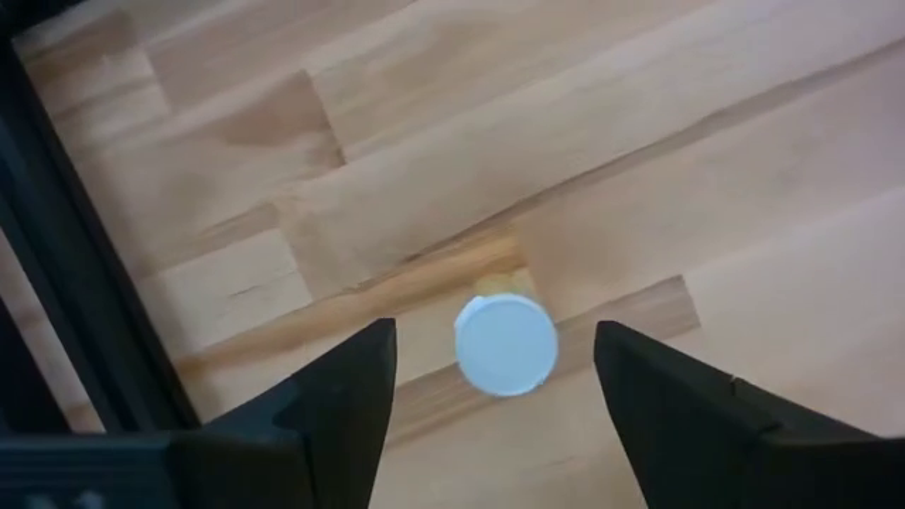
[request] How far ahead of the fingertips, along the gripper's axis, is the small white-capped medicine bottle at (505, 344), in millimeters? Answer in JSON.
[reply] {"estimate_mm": 7}
